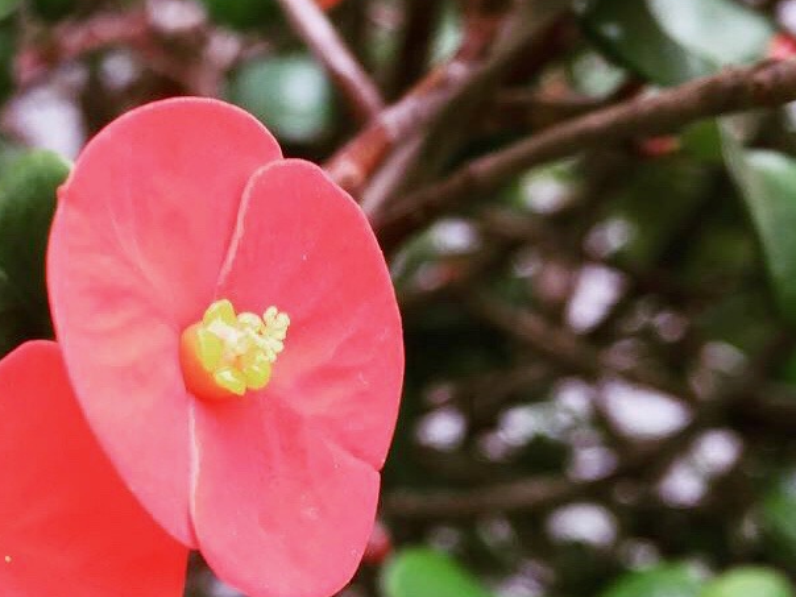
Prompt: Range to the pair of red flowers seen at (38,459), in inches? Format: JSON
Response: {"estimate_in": 3.6}

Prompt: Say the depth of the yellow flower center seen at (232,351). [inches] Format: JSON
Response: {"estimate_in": 3.6}

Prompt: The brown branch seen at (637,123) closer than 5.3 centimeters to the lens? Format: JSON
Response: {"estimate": false}

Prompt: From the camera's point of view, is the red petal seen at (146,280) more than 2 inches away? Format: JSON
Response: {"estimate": true}

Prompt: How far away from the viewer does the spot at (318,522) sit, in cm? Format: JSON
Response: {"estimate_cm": 9.2}

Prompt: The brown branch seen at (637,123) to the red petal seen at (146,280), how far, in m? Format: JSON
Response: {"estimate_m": 0.038}

